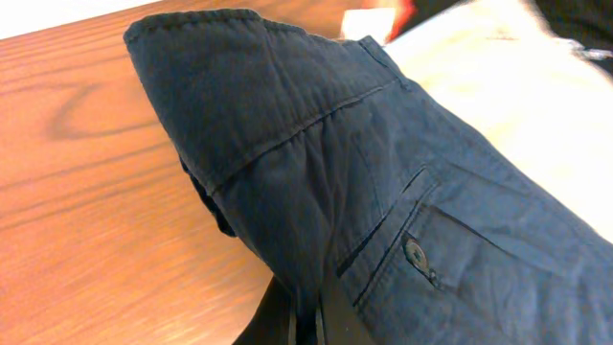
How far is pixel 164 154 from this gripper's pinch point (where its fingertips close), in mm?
194

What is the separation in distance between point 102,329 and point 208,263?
0.081 metres

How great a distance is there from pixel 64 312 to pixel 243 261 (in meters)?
0.125

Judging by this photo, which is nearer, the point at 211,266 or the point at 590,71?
the point at 211,266

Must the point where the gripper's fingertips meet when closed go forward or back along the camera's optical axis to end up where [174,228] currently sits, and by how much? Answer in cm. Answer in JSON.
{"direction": "forward", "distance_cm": 13.9}

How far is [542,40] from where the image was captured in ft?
0.895

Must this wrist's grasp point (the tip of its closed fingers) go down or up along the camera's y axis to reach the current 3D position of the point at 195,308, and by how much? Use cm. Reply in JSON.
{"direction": "down", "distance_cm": 6.3}

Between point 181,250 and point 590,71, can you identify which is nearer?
point 181,250

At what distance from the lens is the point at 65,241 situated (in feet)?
0.728

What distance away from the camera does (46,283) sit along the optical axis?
0.214 m

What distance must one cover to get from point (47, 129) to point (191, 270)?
0.158 metres

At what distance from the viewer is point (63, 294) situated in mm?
213

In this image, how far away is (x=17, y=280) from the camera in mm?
212

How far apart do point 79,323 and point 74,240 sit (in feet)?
0.188

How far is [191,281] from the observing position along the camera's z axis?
0.741ft

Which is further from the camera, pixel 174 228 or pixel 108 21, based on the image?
pixel 108 21

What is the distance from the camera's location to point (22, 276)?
21.3 centimetres

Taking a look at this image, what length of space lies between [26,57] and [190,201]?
7.14 inches

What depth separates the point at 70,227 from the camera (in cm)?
22.5

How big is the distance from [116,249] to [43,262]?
0.048 m

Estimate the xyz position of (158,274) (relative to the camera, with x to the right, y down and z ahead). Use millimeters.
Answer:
(-105, 75, 224)

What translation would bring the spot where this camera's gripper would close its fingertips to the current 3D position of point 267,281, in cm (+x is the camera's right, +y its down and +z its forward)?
(-2.7, 4.7, 13.7)

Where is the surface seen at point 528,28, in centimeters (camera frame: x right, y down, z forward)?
(20.0, -12.7, 27.4)

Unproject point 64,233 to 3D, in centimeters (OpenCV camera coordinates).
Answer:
(-17.3, 4.5, 22.3)

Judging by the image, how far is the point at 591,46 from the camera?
27.8cm
